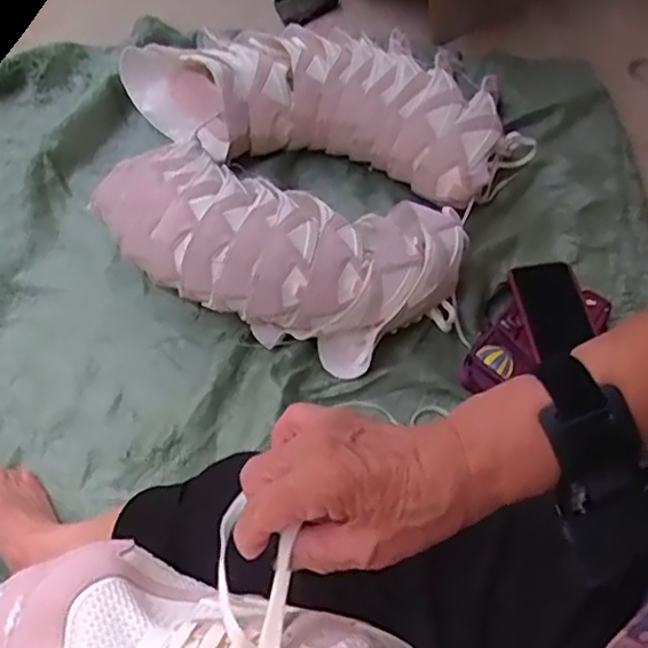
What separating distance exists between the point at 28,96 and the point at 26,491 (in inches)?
25.68

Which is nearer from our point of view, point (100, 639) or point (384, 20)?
point (100, 639)

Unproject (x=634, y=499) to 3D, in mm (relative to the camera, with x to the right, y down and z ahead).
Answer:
(138, 78, 303)

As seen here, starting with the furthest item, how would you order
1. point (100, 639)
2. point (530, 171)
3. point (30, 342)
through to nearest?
point (530, 171)
point (30, 342)
point (100, 639)

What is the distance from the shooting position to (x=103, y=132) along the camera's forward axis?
3.363 ft

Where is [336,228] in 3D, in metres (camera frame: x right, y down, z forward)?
(0.014, -0.111, 0.795)

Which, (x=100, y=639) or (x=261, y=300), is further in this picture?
(x=261, y=300)

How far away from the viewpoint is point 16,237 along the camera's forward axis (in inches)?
36.94

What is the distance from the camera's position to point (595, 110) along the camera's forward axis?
1008 mm

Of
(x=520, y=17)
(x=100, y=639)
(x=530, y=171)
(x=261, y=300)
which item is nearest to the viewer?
(x=100, y=639)

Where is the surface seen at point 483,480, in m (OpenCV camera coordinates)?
(0.070, 0.069, 0.300)

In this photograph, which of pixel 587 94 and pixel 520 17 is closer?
pixel 587 94

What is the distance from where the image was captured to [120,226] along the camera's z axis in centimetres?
82.8

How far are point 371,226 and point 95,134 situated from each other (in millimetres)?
463

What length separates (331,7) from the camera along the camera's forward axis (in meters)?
1.17

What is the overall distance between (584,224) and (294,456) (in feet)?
2.44

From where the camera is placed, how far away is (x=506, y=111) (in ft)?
3.33

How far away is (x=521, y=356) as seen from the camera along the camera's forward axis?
819 millimetres

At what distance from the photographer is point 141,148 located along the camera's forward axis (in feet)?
3.40

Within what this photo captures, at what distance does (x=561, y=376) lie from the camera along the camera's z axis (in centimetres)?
31.0

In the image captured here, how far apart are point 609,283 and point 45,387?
74.1cm

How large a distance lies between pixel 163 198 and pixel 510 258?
47.7cm

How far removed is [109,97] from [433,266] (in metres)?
0.57
